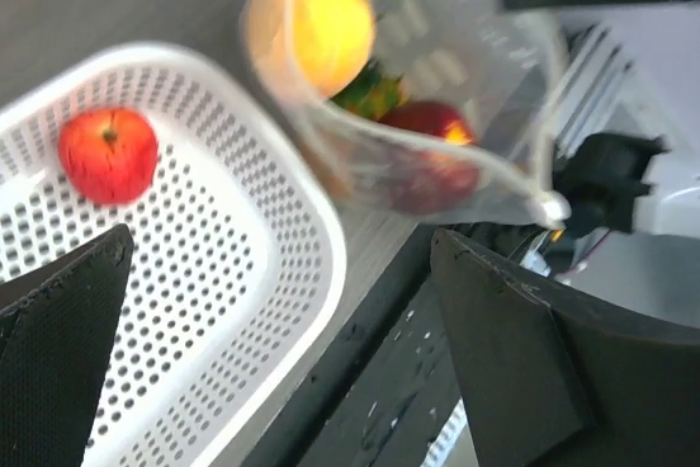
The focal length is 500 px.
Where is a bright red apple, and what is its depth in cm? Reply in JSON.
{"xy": [109, 145], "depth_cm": 32.7}
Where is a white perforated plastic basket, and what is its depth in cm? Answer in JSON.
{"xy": [236, 282], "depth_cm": 41.4}
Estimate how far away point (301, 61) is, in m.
0.288
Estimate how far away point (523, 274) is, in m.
0.105
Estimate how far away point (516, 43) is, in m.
0.275
